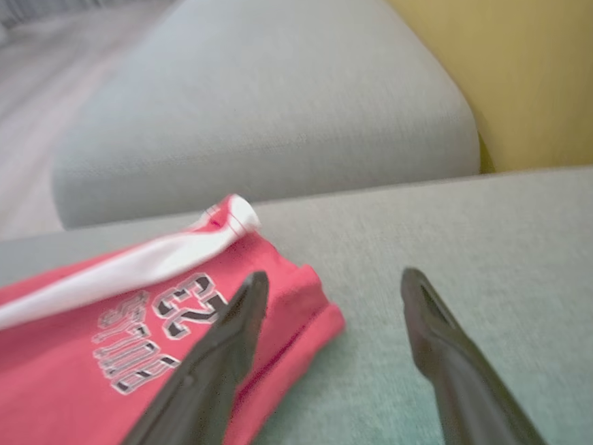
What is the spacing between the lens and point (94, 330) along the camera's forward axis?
176 millimetres

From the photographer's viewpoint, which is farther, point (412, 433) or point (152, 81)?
point (152, 81)

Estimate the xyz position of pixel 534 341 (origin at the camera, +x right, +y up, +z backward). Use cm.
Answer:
(11.1, -5.5, -14.1)

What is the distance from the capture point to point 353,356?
14.9 centimetres

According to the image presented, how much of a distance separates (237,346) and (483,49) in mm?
522

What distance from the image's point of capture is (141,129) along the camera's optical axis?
434mm

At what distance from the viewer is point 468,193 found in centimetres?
22.9

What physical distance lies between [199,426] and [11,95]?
7.312 ft

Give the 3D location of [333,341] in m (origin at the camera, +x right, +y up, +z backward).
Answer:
(0.018, -0.057, -0.157)

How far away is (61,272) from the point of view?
0.633 ft

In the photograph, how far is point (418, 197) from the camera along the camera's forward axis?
0.764ft

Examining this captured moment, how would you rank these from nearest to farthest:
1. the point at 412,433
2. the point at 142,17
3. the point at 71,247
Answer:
the point at 412,433 → the point at 71,247 → the point at 142,17

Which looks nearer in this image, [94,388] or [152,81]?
[94,388]

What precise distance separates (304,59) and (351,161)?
0.598 ft

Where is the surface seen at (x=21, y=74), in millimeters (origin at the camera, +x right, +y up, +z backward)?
(-1462, 785, -1947)

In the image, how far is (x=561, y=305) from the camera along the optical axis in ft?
0.500

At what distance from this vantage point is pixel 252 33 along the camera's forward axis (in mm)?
587

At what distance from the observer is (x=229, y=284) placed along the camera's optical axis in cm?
18.2

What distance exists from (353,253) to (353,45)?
42.5cm

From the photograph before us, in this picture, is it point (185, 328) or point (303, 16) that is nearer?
point (185, 328)

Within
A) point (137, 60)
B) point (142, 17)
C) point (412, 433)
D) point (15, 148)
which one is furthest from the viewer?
point (142, 17)

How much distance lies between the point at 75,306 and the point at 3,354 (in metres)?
0.038

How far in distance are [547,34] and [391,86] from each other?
6.57 inches
